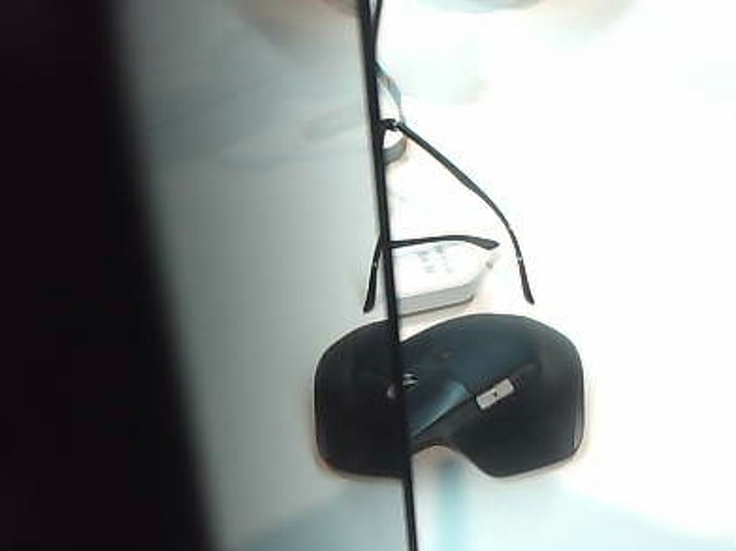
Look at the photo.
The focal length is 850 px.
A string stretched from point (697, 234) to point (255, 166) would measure 10.9 inches.
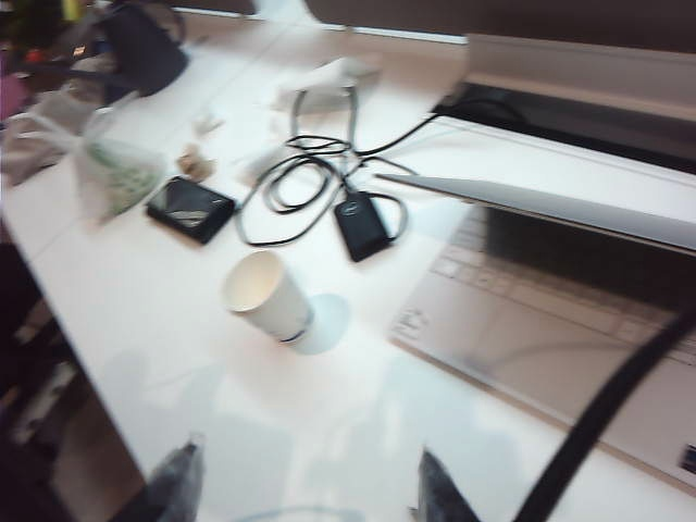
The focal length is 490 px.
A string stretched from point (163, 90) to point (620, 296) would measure 42.3 inches.
